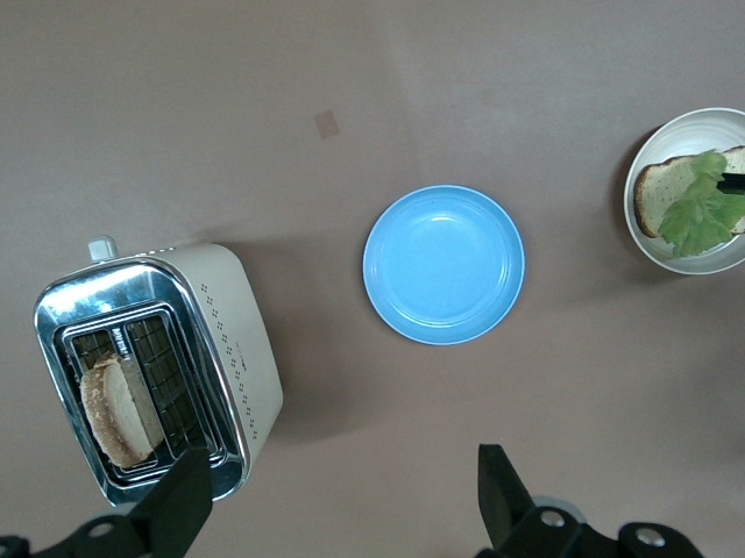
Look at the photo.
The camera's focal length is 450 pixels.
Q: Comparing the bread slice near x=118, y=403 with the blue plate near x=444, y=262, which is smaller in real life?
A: bread slice
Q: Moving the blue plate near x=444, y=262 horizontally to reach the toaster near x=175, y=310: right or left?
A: left
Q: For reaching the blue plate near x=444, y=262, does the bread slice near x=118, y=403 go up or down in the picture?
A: up
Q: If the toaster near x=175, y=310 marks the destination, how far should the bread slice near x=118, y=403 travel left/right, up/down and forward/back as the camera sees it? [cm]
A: right 4.2 / up 7.9 / forward 1.7
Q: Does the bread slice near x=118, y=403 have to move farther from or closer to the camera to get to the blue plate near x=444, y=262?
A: farther
